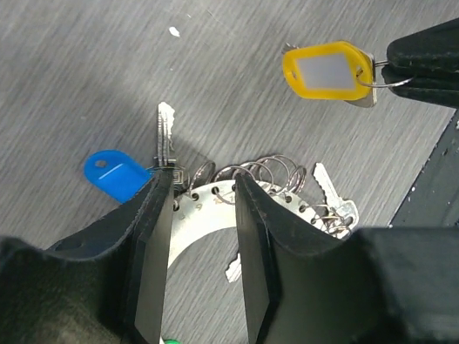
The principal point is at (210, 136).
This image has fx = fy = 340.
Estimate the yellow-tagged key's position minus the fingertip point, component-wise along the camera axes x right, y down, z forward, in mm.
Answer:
(46, -43, -22)
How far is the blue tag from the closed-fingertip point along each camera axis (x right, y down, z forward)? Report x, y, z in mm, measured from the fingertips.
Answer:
(-42, -4, 5)
